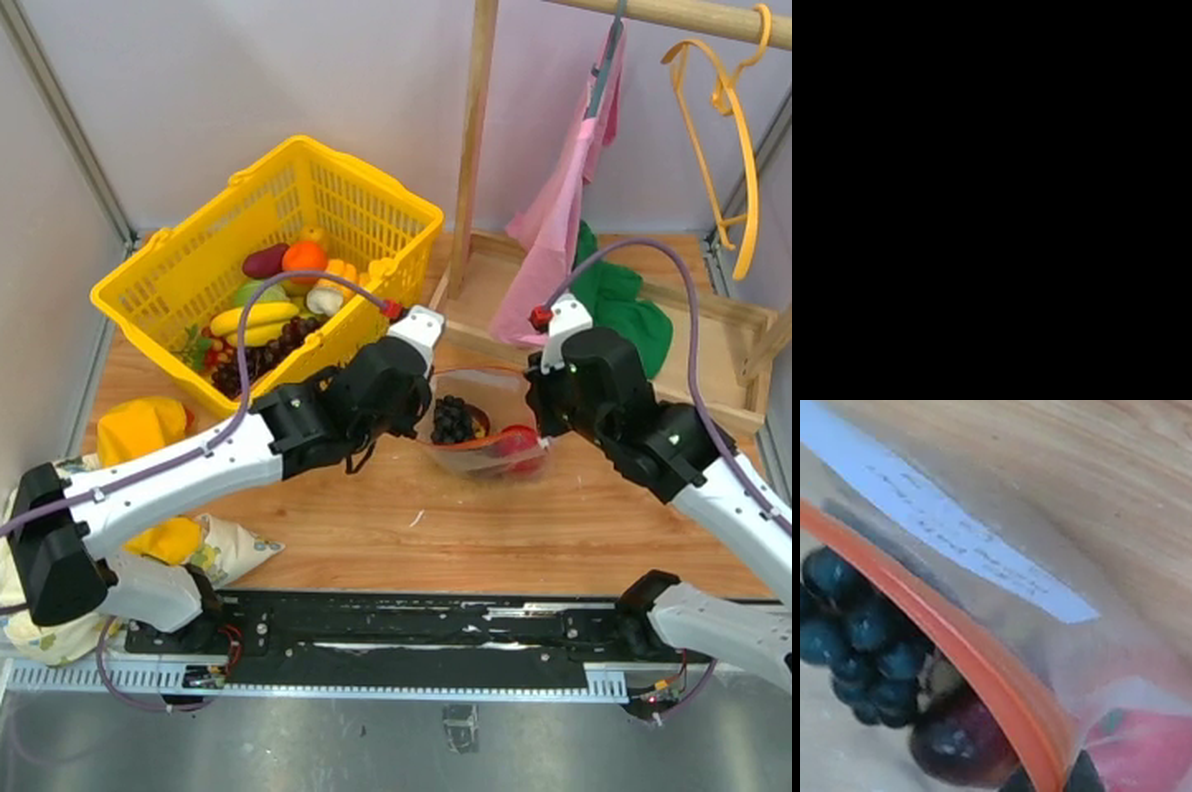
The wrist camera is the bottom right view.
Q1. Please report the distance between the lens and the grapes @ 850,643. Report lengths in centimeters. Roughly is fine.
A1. approx. 28cm

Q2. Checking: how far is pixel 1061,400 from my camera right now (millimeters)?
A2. approx. 386mm

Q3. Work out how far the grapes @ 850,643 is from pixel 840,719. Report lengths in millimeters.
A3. approx. 101mm

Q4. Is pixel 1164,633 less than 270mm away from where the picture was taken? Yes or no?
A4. no

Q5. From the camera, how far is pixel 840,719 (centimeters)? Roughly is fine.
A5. approx. 37cm

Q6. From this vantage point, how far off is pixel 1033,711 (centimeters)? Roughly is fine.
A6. approx. 13cm

